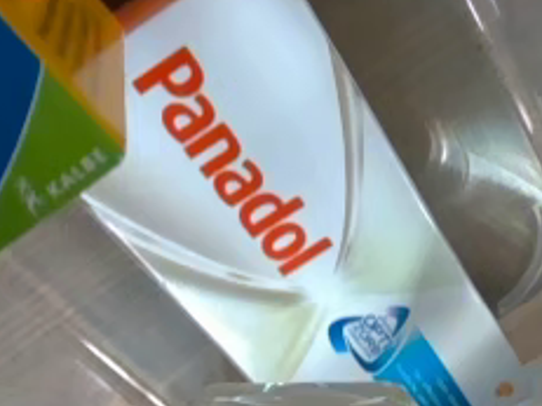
Operator: Give me the range from the camera to the surface at x=99, y=292. (in cm) A rough figure will do. Number only.
Robot: 18
Operator: Say which is more distant from the camera: the surface at x=165, y=34 or the surface at x=106, y=254.
Robot: surface at x=106, y=254
Operator: What depth would a depth sensor at the camera report for the surface at x=275, y=104 in cm? A rough figure will do. Number only.
Robot: 13
Operator: Tell me how far into the scene the surface at x=22, y=367 sits, measured from the camera. (in cm) A rough figure will do. Number only.
Robot: 18
Operator: From the camera, how far is the surface at x=170, y=172 in cm? A rough figure will do. Number only.
Robot: 14
Operator: Estimate how far from the lens the surface at x=533, y=339 is. (in cm) A rough figure will do. Number only.
Robot: 21
